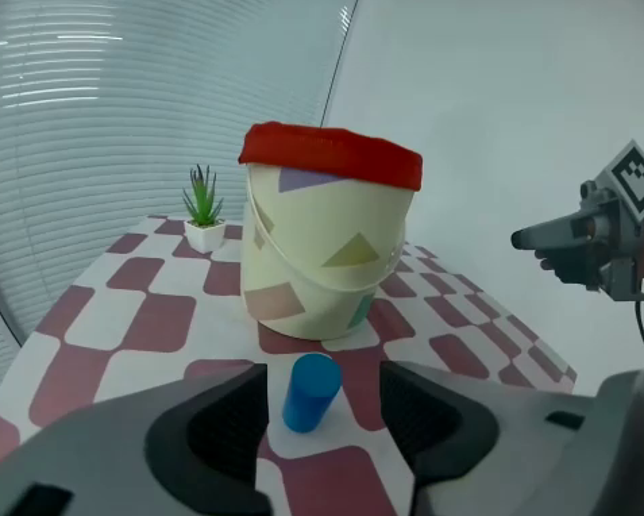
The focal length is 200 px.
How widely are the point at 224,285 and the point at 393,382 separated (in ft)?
0.79

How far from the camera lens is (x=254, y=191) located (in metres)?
0.17

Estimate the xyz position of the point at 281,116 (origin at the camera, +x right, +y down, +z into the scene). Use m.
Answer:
(-0.140, -0.483, 0.617)

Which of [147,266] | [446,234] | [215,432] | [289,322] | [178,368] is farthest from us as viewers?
[446,234]

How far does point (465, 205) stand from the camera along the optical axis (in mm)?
613

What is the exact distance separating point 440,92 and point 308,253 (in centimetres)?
89.7

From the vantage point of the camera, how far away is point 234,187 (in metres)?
0.62

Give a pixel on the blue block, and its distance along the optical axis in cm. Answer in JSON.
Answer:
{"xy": [311, 392], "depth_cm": 9.9}

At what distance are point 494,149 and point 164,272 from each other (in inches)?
35.86

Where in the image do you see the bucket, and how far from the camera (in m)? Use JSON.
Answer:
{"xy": [324, 246], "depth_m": 0.160}

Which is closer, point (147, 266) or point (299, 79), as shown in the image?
point (147, 266)

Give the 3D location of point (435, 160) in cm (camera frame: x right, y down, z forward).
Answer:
(42.2, -37.2, 66.6)

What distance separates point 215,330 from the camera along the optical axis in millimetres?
188

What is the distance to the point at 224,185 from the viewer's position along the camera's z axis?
595mm

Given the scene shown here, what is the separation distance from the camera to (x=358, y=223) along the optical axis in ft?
0.51

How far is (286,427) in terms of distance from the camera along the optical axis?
0.401 feet

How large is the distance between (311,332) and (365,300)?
0.217ft

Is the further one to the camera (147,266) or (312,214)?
(147,266)

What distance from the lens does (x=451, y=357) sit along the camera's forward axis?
0.722ft
